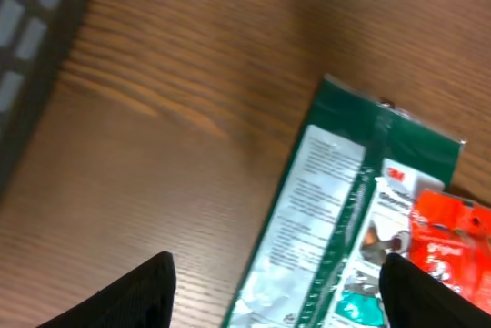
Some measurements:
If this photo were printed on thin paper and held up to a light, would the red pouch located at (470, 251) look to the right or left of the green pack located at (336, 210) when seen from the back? left
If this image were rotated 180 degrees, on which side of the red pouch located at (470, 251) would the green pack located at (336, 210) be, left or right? right
